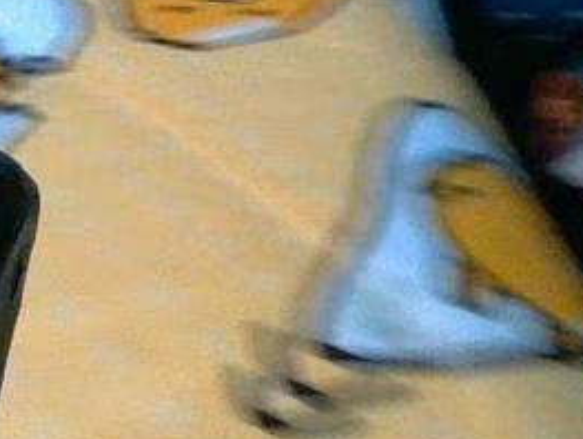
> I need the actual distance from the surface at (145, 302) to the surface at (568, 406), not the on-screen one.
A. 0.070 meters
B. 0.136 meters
B.
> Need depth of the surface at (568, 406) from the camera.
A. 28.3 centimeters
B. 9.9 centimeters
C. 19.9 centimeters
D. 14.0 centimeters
A.
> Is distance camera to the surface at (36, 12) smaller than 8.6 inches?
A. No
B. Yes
A.
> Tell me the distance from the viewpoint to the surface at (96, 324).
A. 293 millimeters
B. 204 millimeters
A.
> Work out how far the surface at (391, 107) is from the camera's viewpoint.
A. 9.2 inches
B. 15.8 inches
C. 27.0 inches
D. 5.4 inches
B.
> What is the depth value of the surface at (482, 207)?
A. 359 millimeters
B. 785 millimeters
A.
